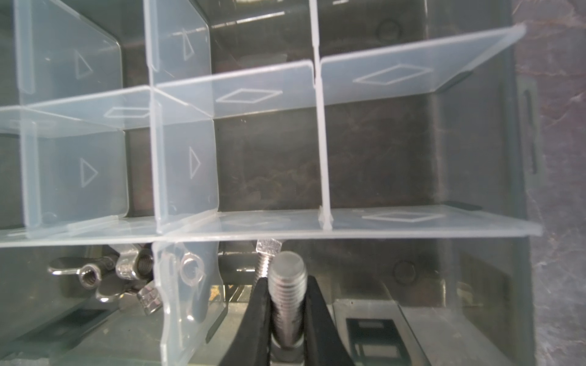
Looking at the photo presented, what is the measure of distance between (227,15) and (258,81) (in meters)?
0.078

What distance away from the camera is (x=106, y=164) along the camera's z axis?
0.458ft

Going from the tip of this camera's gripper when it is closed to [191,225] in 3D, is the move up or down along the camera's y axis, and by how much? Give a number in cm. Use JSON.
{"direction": "up", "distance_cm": 2.6}

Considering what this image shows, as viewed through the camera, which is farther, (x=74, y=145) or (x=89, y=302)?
(x=89, y=302)

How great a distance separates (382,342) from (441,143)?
0.359 feet

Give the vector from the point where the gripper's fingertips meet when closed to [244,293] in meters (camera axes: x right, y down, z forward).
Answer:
(-0.029, 0.027, 0.049)

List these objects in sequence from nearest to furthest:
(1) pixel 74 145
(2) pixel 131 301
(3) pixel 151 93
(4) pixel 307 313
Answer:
(4) pixel 307 313, (3) pixel 151 93, (1) pixel 74 145, (2) pixel 131 301

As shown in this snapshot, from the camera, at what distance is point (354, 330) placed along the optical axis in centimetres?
11.3

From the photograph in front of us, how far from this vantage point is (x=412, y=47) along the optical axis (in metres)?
0.078

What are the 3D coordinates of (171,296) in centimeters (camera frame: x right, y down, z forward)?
(-5.4, 5.3, 9.5)

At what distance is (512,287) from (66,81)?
23.7 cm

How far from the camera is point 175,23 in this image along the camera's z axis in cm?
10.3

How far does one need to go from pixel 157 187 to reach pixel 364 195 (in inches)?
4.50

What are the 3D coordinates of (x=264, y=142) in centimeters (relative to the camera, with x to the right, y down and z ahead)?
(-1.6, -2.1, 14.1)

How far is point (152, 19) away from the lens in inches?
3.54

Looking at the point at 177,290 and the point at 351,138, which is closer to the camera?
the point at 177,290

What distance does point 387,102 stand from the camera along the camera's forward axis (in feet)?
0.422

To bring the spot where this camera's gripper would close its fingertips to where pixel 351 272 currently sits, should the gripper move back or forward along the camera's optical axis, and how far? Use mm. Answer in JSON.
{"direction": "forward", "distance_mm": 38}

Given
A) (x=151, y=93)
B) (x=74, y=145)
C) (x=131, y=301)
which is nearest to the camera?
(x=151, y=93)

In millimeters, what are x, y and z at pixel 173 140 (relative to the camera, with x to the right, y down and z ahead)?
(-55, -15, 99)

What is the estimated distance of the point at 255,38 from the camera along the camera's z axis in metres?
0.139

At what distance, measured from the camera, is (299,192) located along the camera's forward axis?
0.451ft

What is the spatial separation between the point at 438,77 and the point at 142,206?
20.4 cm

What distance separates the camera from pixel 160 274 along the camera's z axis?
0.293 ft

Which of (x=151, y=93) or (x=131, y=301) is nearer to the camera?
(x=151, y=93)

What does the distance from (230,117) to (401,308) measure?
15.9cm

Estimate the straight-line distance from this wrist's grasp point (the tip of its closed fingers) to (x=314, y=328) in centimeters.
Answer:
3.8
